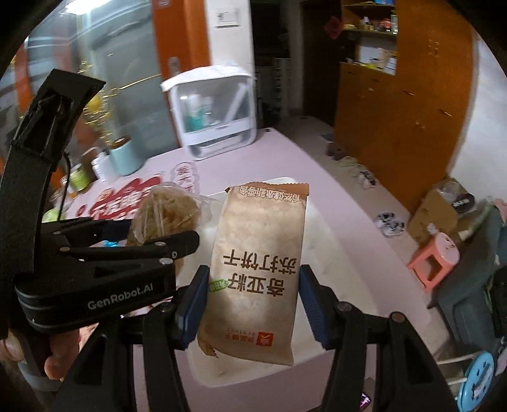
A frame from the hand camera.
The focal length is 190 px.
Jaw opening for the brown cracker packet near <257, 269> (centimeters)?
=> Something like 5.2 centimeters.
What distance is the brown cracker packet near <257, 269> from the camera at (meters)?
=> Close to 0.109 meters.
